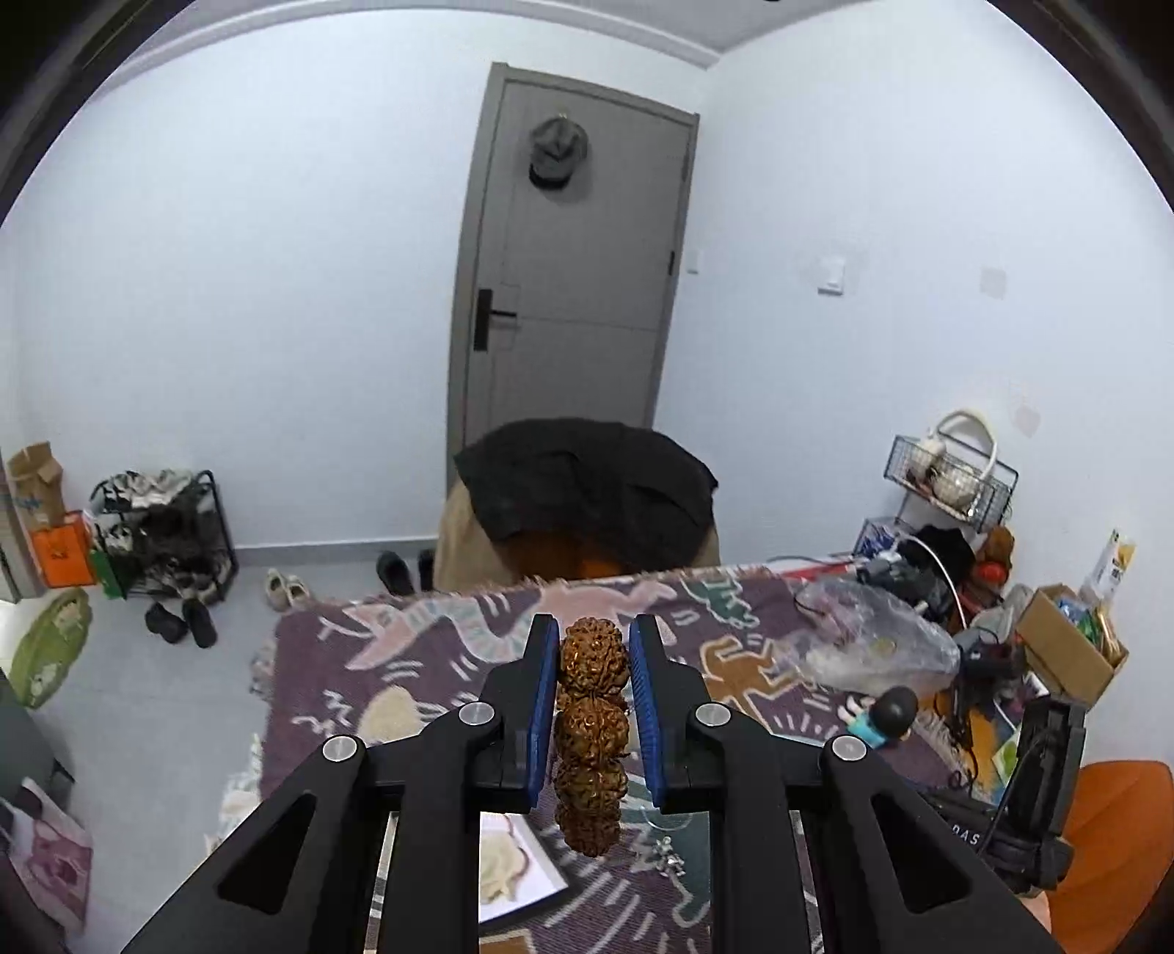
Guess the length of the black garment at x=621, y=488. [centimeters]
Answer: 48.7 cm
